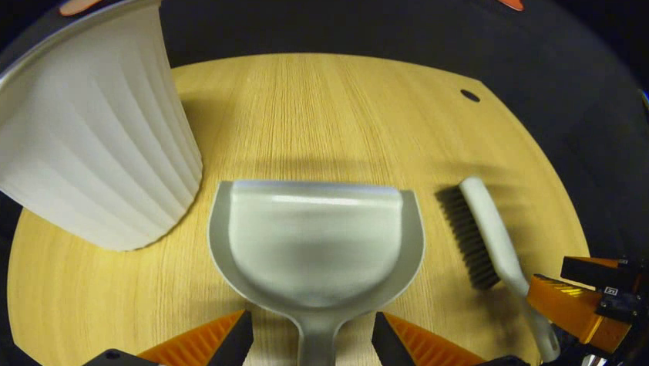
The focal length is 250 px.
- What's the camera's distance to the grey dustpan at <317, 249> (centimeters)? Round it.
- Around 17 centimeters
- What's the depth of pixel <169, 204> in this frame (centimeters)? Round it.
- Around 15 centimeters
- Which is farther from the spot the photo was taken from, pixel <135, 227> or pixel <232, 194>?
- Pixel <232, 194>
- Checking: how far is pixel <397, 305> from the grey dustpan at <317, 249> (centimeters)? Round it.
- Around 8 centimeters
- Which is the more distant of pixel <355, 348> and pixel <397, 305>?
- Pixel <397, 305>
